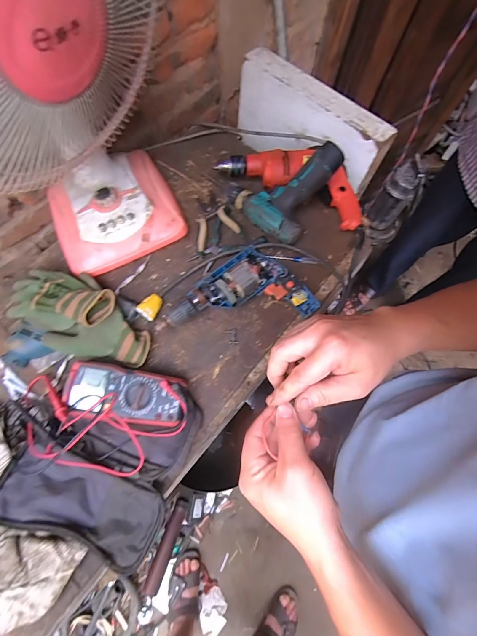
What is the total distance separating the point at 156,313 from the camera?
0.57 m

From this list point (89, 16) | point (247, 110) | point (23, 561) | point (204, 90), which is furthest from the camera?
point (204, 90)

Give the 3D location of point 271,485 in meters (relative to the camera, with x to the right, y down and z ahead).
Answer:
(0.029, 0.146, 0.272)

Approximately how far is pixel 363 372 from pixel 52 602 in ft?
1.73

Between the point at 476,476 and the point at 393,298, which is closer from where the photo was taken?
the point at 476,476

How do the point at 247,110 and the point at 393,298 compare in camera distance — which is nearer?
the point at 247,110

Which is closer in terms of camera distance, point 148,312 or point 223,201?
point 148,312

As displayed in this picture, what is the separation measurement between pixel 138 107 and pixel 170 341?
0.55 meters

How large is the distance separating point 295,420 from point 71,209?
0.57 metres

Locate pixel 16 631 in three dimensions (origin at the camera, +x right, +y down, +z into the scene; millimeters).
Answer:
(-310, 438, 435)

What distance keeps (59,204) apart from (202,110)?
50.2 centimetres

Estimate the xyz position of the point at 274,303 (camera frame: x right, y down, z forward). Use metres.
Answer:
(0.068, -0.027, 0.597)

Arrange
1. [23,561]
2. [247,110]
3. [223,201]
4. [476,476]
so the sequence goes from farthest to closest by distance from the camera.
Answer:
[247,110] > [223,201] > [23,561] > [476,476]

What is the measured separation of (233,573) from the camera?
115.6cm

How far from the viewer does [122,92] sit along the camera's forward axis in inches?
20.50

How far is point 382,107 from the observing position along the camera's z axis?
3.314 feet

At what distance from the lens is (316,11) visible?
2.412 ft

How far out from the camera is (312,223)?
661 mm

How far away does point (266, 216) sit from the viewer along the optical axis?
60.4 centimetres

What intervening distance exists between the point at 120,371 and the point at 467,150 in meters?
0.87

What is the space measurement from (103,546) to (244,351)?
356mm

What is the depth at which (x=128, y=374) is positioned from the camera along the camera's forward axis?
1.648 ft

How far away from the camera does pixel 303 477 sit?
26.5 cm
